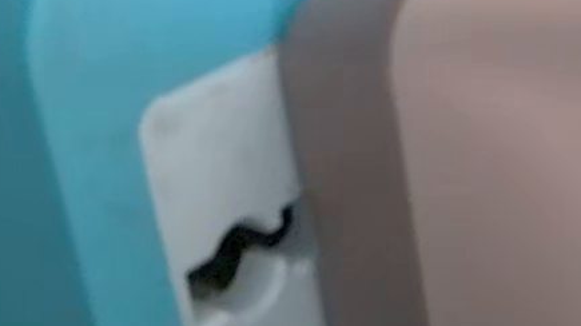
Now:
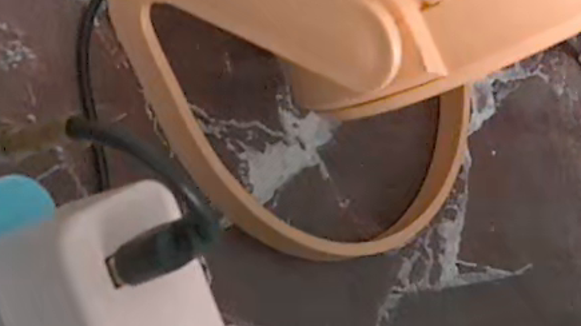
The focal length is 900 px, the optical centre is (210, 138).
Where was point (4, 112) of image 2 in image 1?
out of view
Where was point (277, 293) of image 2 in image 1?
hidden
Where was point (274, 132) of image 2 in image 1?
out of view
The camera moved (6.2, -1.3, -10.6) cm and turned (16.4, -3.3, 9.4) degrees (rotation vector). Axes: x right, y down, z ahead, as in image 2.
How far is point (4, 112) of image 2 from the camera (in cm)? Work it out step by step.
Match in image 1: out of view, so can't triangulate
Estimated depth ~ 23.1 cm
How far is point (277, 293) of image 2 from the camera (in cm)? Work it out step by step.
Match in image 1: hidden, so can't triangulate
Estimated depth ~ 27.3 cm
